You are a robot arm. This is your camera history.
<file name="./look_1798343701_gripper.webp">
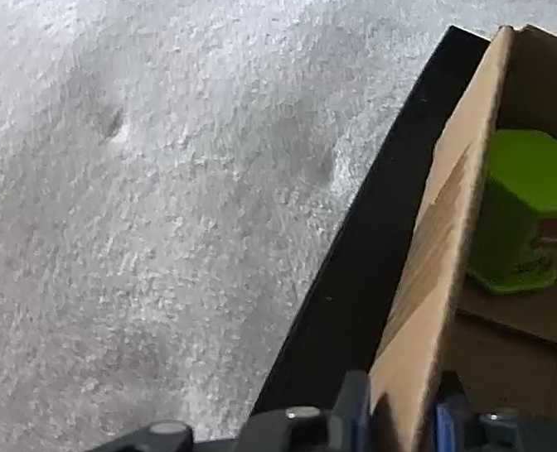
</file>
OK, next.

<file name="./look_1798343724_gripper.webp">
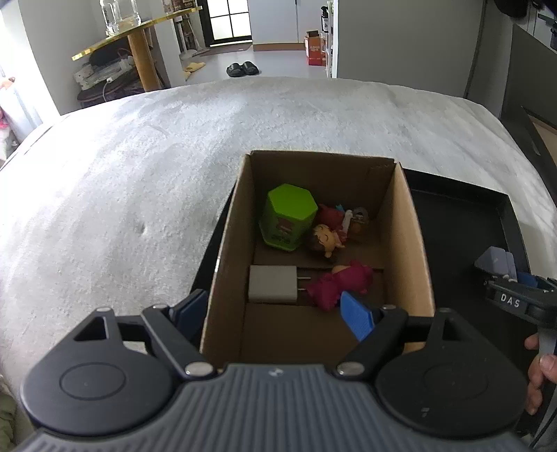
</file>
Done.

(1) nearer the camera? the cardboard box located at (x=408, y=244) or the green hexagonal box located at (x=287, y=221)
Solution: cardboard box
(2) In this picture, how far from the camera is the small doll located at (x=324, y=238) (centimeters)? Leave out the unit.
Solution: 24.9
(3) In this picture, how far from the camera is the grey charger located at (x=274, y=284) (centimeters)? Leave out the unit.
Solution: 24.0
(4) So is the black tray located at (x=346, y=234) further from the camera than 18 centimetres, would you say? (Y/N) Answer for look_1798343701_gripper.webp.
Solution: Y.
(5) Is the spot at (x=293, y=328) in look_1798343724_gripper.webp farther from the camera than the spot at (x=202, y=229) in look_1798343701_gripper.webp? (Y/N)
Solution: N.
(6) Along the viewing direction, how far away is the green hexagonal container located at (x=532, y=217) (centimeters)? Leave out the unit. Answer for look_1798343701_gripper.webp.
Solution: 21.7
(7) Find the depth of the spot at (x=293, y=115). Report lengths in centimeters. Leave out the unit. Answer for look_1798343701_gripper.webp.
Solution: 31.2
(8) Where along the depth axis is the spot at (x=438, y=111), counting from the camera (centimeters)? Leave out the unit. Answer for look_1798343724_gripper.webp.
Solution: 48.2
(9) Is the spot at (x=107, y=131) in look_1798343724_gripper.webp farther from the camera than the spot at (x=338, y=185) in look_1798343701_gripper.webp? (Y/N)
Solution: Y.
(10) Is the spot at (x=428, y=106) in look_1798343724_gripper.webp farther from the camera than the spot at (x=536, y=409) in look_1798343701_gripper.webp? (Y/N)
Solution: Y.
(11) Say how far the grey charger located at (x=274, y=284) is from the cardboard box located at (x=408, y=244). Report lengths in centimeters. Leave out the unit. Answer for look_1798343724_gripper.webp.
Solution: 12.7
